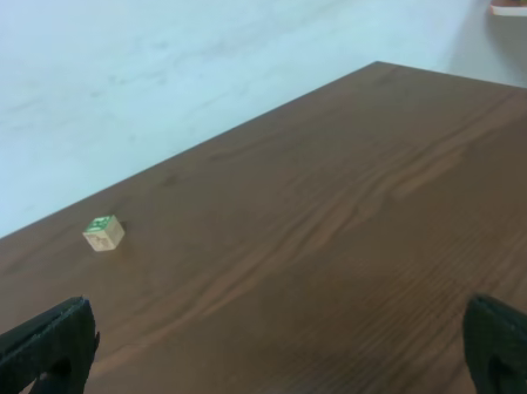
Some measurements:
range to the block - 17 inches
